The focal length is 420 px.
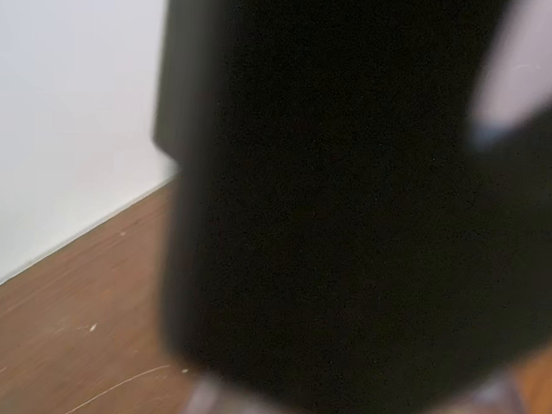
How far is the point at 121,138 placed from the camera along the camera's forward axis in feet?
2.22

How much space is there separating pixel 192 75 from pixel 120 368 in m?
0.37

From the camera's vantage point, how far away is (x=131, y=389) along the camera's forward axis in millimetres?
330

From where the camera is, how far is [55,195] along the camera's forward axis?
60.7cm

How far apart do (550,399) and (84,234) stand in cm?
58.4

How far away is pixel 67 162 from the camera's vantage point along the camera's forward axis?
2.025ft

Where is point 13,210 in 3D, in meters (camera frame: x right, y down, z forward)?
(-0.339, 0.010, 0.566)

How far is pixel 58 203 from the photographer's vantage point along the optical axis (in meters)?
0.61

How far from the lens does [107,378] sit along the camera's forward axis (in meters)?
0.35

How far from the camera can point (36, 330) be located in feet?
1.41

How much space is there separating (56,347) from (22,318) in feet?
0.27

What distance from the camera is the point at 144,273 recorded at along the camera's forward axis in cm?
48.7

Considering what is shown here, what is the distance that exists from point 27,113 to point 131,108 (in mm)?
150

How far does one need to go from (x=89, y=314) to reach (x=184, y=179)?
1.477ft

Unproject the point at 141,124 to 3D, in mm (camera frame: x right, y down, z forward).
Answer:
(-210, -112, 704)

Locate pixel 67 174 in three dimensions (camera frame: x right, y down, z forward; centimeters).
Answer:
(-29.1, -3.5, 61.8)

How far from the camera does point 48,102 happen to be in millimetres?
593
